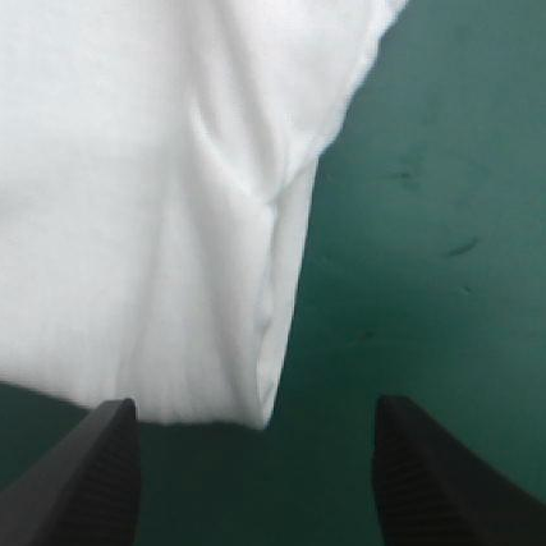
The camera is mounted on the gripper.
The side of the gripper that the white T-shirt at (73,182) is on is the left.
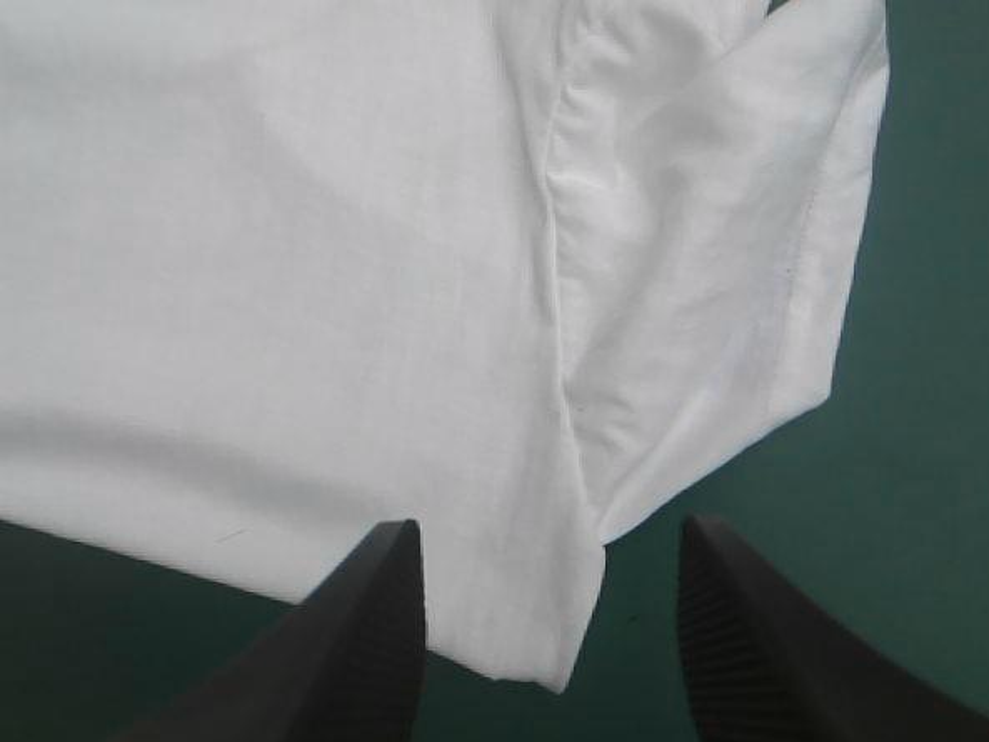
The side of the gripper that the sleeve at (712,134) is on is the right.
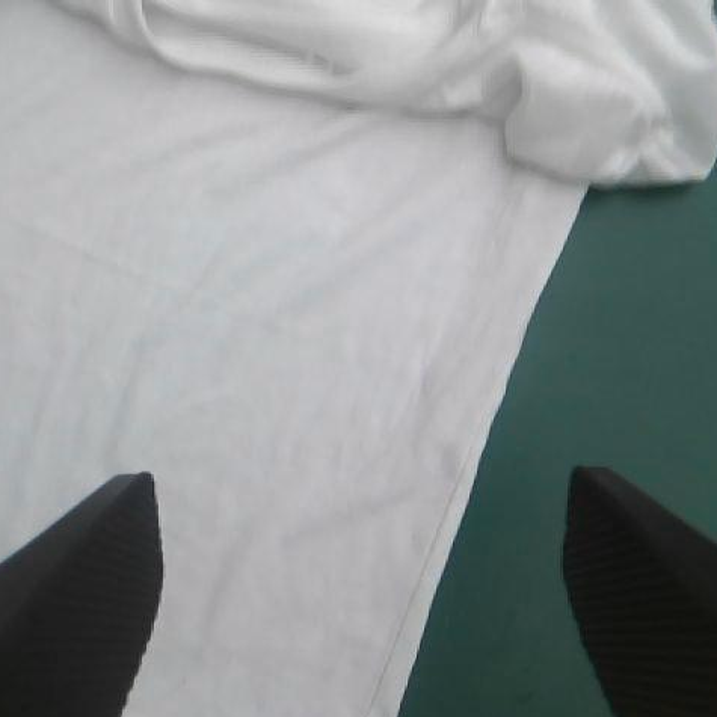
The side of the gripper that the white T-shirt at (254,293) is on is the left.
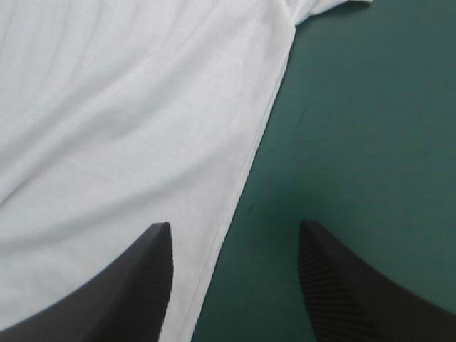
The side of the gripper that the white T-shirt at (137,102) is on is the left.
